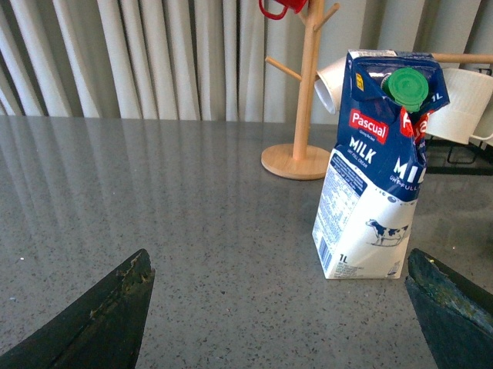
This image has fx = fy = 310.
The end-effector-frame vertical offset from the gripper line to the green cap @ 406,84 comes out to 25 mm up.
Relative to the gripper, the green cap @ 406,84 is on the right.
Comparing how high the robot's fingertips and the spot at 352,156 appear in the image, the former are lower.
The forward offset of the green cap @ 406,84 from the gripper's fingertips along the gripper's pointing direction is 150 mm.
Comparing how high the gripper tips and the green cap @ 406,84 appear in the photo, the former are lower.
